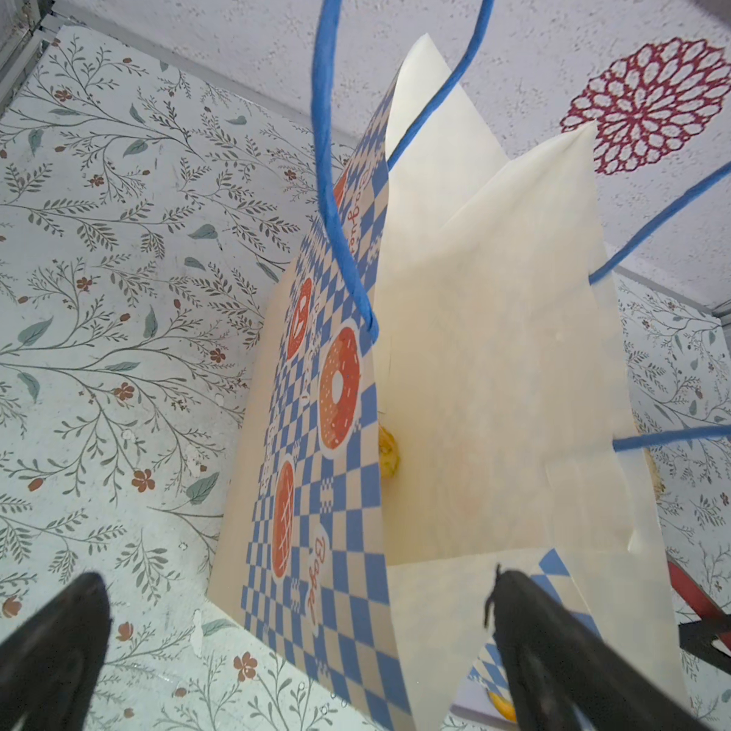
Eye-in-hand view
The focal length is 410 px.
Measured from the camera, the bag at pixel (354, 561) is 12.6 cm away.
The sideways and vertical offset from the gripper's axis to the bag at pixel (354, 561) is 1.6 cm to the right and 2.1 cm down.
